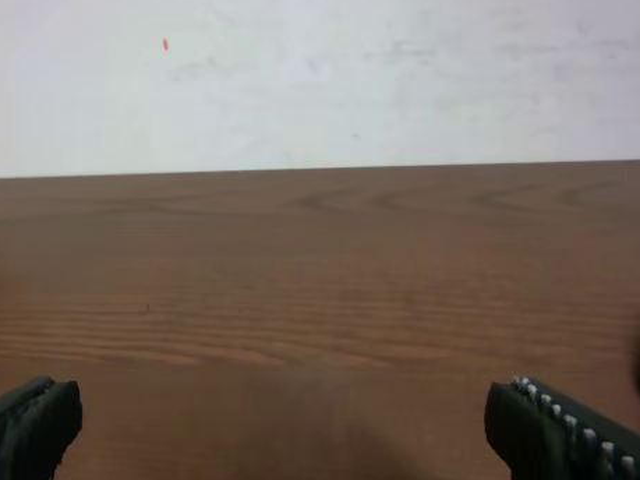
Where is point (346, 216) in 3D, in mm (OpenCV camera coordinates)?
(28, -25, 499)

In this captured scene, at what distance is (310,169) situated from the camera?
612 millimetres

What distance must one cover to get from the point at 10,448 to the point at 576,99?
2.150ft

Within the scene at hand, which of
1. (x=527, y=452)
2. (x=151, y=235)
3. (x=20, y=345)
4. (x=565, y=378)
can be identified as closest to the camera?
(x=527, y=452)

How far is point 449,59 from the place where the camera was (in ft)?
1.80

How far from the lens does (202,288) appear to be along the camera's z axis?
397 mm

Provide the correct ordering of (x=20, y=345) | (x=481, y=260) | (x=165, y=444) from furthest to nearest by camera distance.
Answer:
(x=481, y=260), (x=20, y=345), (x=165, y=444)

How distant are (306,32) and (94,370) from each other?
1.402ft

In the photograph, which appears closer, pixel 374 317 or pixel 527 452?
pixel 527 452

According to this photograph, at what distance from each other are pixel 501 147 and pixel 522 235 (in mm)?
190

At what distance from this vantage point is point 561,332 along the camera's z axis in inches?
13.56

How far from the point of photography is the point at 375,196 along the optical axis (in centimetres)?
54.0

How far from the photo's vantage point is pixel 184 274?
41.6 centimetres

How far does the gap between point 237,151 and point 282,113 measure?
0.08m

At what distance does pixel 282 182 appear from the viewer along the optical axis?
0.58m

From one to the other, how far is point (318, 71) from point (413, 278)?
0.966 ft

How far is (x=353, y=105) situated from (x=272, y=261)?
10.06 inches

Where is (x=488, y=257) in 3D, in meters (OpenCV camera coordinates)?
(0.154, 0.016, 0.428)

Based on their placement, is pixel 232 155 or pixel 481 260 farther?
pixel 232 155

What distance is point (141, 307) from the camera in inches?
14.79

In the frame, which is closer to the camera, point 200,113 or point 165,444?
point 165,444

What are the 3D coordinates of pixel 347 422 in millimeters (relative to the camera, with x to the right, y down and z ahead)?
(17, 113, 281)

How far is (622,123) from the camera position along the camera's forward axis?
0.59m
